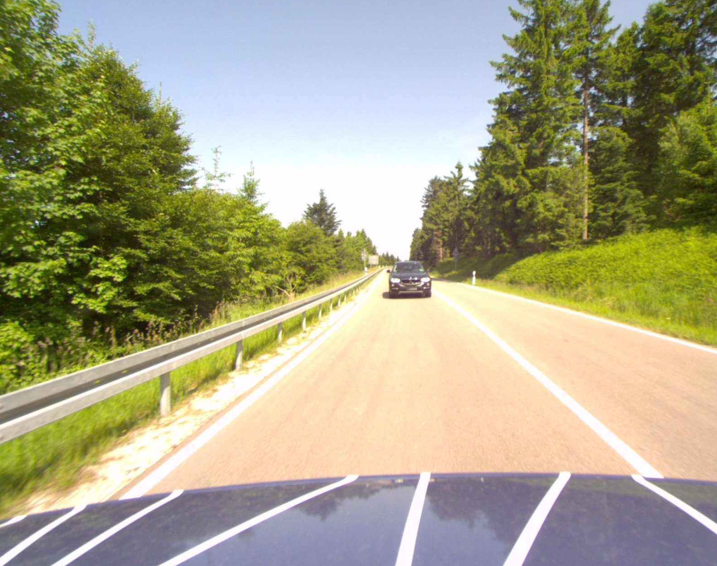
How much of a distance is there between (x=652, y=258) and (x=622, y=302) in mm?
4553

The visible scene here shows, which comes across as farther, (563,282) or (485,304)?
(563,282)

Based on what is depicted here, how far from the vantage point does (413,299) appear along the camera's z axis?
19.1 m

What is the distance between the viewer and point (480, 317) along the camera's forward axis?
12.1m

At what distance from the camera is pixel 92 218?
430 inches

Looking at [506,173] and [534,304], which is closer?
[534,304]

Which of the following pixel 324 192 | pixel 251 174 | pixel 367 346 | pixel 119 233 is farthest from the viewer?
pixel 324 192

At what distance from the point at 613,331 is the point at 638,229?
1599 cm

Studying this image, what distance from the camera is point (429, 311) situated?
1423cm

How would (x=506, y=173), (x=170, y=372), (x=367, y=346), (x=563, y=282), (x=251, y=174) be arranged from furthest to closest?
(x=251, y=174)
(x=506, y=173)
(x=563, y=282)
(x=367, y=346)
(x=170, y=372)

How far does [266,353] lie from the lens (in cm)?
823

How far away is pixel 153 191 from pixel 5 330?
451 cm

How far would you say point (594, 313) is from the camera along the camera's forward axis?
40.0ft

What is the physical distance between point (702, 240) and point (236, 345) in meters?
18.8

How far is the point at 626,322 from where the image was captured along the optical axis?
33.0ft

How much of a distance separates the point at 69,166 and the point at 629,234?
79.7ft

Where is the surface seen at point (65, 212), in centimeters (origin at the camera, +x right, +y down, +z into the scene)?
(-650, -164, 1066)

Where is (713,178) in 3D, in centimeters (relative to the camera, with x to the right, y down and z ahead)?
(1959, -574, 1961)

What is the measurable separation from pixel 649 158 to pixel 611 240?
18910mm

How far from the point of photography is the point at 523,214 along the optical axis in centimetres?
3055

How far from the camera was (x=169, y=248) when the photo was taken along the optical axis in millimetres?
13869

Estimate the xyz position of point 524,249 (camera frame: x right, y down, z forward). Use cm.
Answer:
(1400, -280, 3241)

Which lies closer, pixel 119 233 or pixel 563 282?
pixel 119 233
